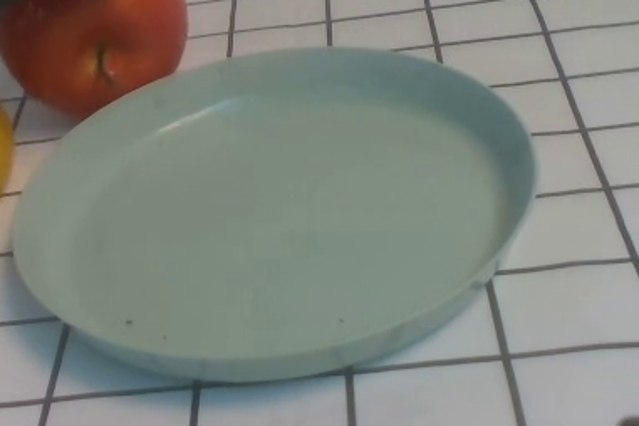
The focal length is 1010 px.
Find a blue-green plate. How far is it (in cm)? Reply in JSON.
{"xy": [275, 203], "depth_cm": 40.0}
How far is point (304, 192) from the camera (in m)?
0.403
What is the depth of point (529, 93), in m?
0.445
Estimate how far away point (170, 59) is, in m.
0.449
